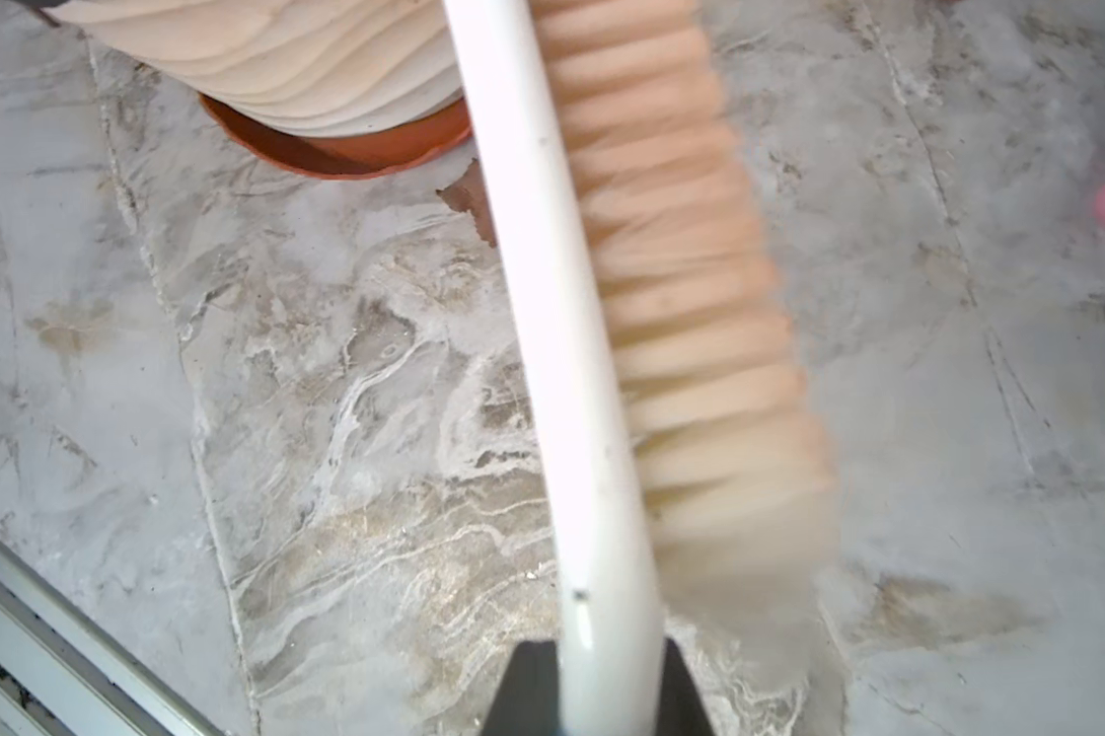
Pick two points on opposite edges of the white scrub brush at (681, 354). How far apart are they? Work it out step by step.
Actual size: about 2.9 cm
Endpoints: (525, 376), (790, 339)
Size in pixels = sqrt((790 - 525)^2 + (376 - 339)^2) = 268 px
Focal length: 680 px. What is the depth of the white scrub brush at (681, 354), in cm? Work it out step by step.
Distance = focal length * actual size / size in pixels = 680 * 2.9 / 268 = 7.4 cm
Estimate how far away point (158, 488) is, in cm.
33.6
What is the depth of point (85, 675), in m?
0.332
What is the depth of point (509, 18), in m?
0.076
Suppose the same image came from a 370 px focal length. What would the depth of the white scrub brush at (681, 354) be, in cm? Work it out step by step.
Distance = focal length * actual size / size in pixels = 370 * 2.9 / 268 = 4.0 cm
